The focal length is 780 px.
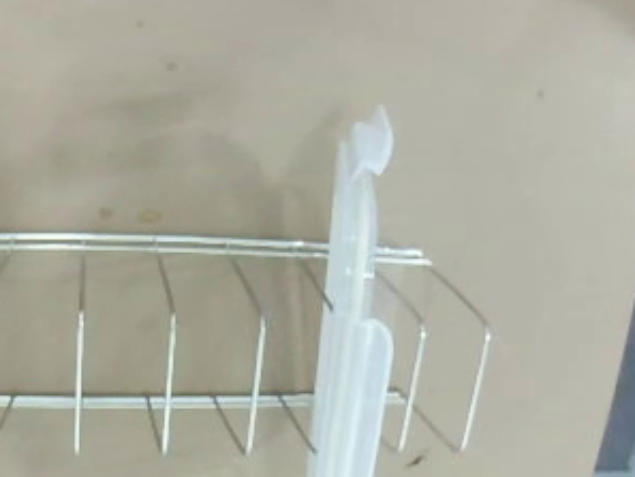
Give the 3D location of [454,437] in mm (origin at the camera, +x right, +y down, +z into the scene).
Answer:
(85, 120, 459)

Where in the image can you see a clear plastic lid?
[349, 366]

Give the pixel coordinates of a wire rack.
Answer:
[78,358]

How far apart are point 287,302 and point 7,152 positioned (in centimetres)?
17.0

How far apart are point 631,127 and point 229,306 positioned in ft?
0.865

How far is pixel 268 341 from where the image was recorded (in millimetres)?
425

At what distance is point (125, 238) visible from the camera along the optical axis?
0.394 meters

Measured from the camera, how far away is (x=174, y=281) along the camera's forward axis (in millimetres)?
407

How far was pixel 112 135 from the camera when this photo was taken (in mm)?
387

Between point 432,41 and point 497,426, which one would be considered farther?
point 497,426

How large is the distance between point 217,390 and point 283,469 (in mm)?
65

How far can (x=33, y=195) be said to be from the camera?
382mm

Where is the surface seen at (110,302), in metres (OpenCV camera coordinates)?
(-0.110, 0.033, 0.401)

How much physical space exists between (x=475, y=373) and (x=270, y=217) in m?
0.156

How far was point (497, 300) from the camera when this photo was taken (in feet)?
1.472

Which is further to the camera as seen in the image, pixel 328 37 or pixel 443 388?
pixel 443 388

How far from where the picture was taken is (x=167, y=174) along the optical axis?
1.302ft

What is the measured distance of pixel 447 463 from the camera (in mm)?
461

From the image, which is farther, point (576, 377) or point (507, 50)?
point (576, 377)
